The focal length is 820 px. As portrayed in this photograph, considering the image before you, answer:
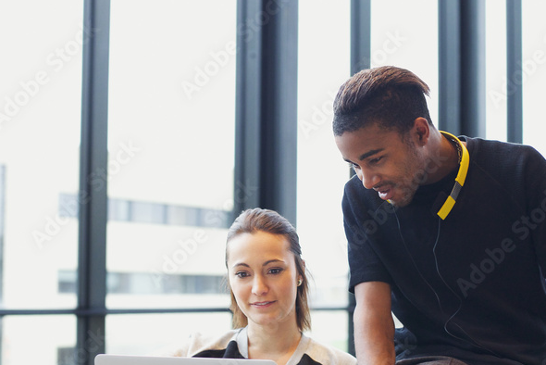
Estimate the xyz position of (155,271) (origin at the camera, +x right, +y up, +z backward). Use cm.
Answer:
(-62, -47, -429)

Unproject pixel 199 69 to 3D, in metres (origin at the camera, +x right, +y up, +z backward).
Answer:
(-0.41, 0.63, -4.63)

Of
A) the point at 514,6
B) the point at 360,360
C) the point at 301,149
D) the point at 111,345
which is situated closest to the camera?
the point at 360,360

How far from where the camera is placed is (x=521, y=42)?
7.27m

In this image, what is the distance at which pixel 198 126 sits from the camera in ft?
15.1

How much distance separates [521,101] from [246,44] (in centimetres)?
338

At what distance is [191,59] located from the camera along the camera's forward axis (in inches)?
181

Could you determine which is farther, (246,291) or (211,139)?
(211,139)

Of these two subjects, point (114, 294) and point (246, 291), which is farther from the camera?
point (114, 294)

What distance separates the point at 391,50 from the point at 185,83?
1.96m

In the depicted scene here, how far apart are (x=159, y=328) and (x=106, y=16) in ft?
5.30

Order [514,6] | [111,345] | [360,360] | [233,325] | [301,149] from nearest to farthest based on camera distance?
[360,360], [233,325], [111,345], [301,149], [514,6]

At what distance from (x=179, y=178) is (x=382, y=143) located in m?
2.91

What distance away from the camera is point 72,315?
12.8 feet

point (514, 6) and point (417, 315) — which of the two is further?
point (514, 6)

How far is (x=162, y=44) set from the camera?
447cm

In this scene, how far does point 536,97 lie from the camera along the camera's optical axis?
7.38 meters

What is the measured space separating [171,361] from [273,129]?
3363 millimetres

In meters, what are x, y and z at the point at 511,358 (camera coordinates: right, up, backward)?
(0.51, -0.37, -1.71)

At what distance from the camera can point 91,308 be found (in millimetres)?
3959

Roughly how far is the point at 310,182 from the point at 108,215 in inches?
57.3

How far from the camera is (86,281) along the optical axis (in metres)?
3.97

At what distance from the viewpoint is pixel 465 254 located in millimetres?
1747
